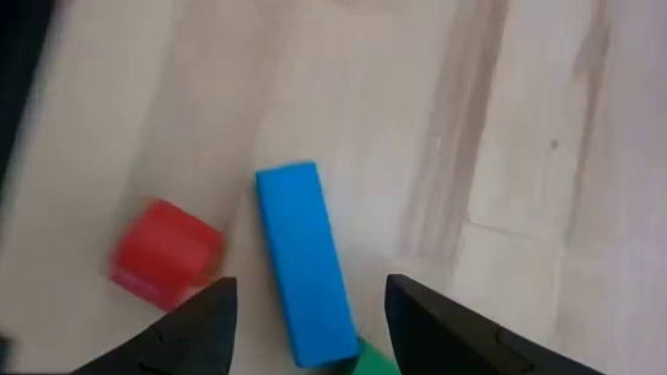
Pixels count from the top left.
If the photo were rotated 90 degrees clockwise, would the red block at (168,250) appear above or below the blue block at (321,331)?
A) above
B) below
A) above
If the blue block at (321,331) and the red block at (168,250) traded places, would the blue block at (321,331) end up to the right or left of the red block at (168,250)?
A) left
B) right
A) left
